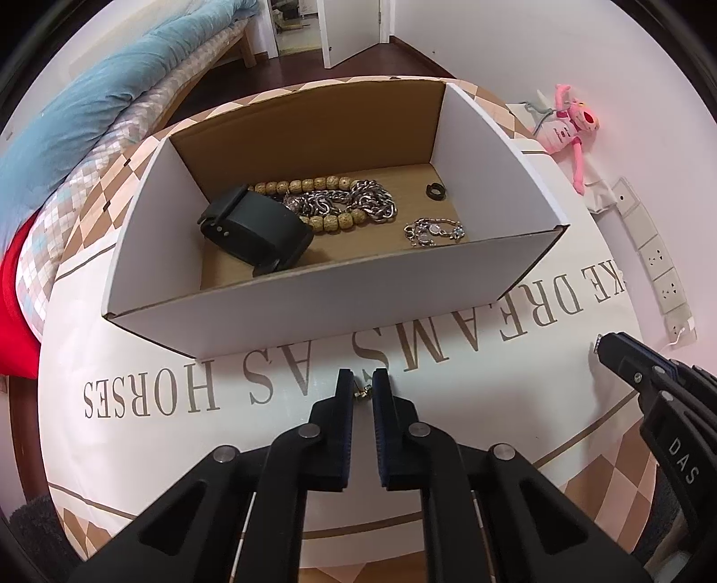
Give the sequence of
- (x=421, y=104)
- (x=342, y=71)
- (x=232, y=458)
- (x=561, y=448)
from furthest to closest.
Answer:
(x=342, y=71) > (x=421, y=104) > (x=561, y=448) > (x=232, y=458)

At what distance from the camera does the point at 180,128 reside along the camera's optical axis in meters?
0.238

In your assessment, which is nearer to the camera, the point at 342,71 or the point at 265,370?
the point at 265,370

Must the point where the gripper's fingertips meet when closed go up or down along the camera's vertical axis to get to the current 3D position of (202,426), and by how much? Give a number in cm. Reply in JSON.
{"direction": "down", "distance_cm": 3.1}

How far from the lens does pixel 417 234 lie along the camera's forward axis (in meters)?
0.158

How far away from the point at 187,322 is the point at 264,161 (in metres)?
0.121

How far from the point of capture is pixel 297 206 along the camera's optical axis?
16.2 centimetres

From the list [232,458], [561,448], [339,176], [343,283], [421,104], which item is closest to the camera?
[232,458]

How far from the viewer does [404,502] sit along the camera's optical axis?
107 millimetres

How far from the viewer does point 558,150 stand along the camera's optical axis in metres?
0.516

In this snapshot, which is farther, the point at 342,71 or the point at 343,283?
the point at 342,71

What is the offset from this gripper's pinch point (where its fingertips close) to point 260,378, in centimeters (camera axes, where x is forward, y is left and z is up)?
(0.2, 5.2, -0.3)

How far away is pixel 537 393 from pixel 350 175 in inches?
7.23

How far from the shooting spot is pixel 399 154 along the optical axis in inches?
6.80

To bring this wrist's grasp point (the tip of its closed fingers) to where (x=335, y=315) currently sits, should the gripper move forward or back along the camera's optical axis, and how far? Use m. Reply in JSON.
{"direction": "back", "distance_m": 0.020}

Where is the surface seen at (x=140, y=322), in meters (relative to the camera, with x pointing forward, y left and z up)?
(0.078, 0.082, -0.007)

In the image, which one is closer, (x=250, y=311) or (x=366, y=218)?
(x=250, y=311)

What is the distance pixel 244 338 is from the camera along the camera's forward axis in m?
0.116

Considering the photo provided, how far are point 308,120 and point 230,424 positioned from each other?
0.580 feet

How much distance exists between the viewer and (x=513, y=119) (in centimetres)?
22.2

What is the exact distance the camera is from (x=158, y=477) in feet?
0.352

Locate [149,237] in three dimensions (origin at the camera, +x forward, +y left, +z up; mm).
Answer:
(101, 102, 32)

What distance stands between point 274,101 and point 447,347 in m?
0.166

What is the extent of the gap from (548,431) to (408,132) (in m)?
0.203

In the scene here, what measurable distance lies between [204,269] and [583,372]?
0.247 m

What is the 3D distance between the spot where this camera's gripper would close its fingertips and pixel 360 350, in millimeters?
14

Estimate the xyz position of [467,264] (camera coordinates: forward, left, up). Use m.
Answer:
(0.089, -0.037, 0.014)
